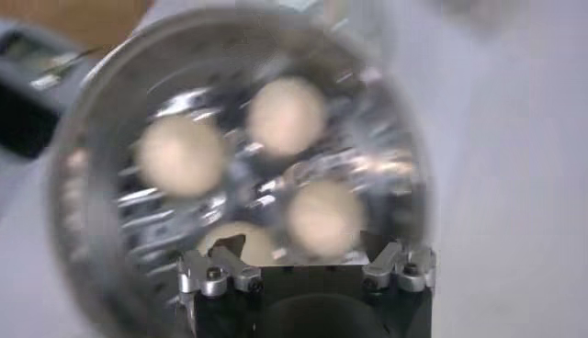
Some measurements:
The distance from the camera to the steamer at (84, 156) is 232 mm.
The distance from the camera to the point at (149, 308) is 254 mm.
The distance from the camera to the baozi at (287, 115) is 295 mm.
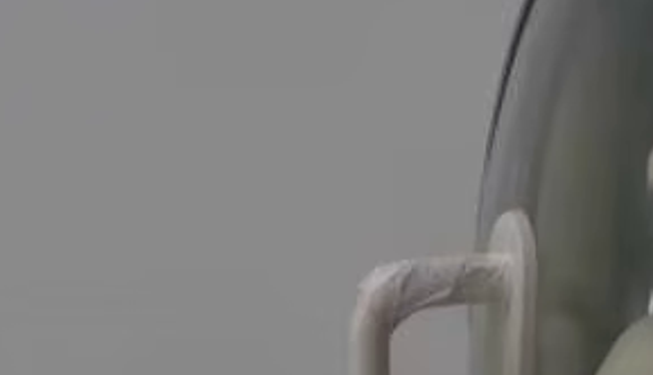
The distance from the camera to the point at (181, 306) is 526 mm.
The distance from the camera to the point at (175, 217) is 539 mm.
The distance from the camera to the point at (129, 141) is 550 mm.
